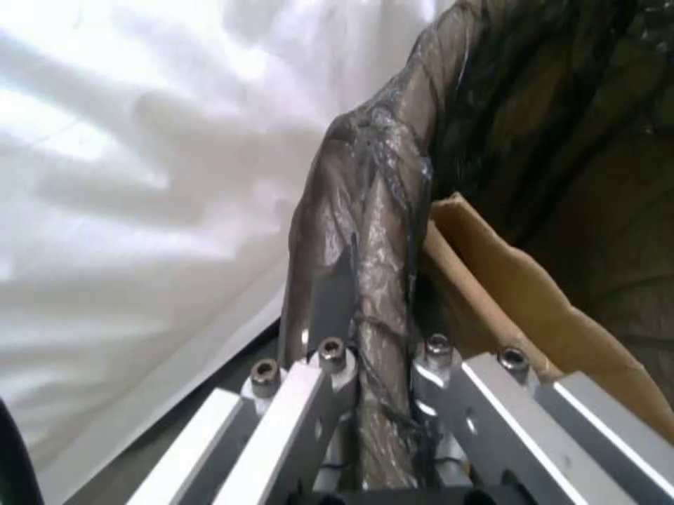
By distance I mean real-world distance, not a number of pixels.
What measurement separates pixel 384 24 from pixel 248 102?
0.400 ft

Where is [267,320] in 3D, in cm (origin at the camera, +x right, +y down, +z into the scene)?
(-6.7, 4.9, 33.9)

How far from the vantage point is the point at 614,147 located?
197 millimetres

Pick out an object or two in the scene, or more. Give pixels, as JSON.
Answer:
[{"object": "trash bin", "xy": [372, 211]}, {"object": "flattened brown paper bag", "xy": [519, 280]}]

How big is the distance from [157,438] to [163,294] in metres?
0.111

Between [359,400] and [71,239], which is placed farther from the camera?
[71,239]

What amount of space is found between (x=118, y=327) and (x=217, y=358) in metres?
0.090

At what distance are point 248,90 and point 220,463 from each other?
21.7 cm

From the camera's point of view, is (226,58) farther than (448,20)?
Yes

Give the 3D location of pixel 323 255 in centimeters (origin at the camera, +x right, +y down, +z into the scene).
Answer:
(-0.5, 0.0, 13.5)

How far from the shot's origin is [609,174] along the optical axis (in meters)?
0.204

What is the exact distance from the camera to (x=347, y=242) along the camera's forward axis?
0.129m

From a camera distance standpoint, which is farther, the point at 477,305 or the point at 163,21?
the point at 163,21

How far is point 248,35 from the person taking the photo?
0.243 metres

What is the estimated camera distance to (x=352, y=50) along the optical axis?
0.908 feet

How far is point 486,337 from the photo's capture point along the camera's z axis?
131 mm

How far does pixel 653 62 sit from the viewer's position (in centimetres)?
16.4

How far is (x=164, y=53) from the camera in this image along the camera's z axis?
0.219 metres
